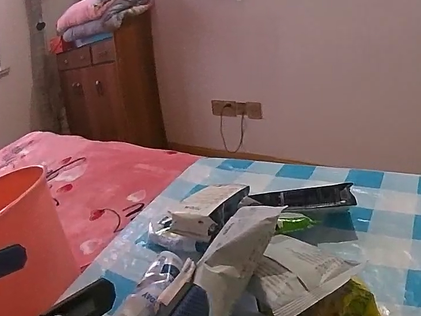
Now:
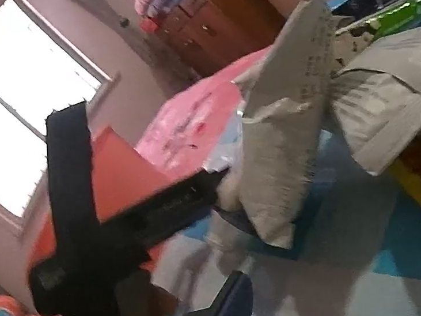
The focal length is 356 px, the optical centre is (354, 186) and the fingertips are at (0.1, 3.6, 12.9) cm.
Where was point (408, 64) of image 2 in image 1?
[306, 273]
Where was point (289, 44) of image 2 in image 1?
[248, 238]
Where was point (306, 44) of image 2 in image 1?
[255, 241]
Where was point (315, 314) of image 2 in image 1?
out of view
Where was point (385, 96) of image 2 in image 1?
[292, 286]
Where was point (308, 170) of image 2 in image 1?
[231, 309]
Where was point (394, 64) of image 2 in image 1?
[299, 270]
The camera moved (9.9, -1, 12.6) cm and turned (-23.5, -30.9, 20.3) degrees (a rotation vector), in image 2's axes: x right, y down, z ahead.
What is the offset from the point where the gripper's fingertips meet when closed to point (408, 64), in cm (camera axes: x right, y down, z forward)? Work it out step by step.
In image 1: (306, 273)
Lens distortion: small
Corrected for the turn = (306, 273) rotated by (23.5, 30.9, -20.3) degrees = (514, 100)
Parallax in x = 514 - 408 = 106 px
Pixels from centre = 514 - 354 = 160 px
Depth = (focal length * move right - pixels from centre * move ahead) / parallax = (356 * 9.9 - 160 * 12.6) / 106 = (3524.4 - 2016) / 106 = 1508.4 / 106 = 14.2 cm
Right of the camera ~ 2.2 cm
Down from the camera ~ -5.1 cm
From the fingertips = (right, down, depth) - fingertips = (2.2, -5.1, 14.2) - (0.1, 3.6, 12.9) = (2.1, -8.7, 1.3) cm
If I closed now, would that point be between the fingertips? no
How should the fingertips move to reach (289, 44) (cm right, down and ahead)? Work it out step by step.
In image 1: (248, 238)
Lens distortion: noticeable, but triangulation still works here
Corrected for the turn = (248, 238) rotated by (23.5, 30.9, -20.3) degrees = (441, 88)
Parallax in x = 441 - 289 = 152 px
Pixels from centre = 441 - 354 = 87 px
Depth = (focal length * move right - pixels from centre * move ahead) / parallax = (356 * 9.9 - 87 * 12.6) / 152 = (3524.4 - 1096.2) / 152 = 2428.2 / 152 = 16.0 cm
Right of the camera ~ -3.1 cm
Down from the camera ~ -6.8 cm
From the fingertips = (right, down, depth) - fingertips = (-3.1, -6.8, 16.0) - (0.1, 3.6, 12.9) = (-3.2, -10.4, 3.1) cm
If I closed now, would that point be between the fingertips? no
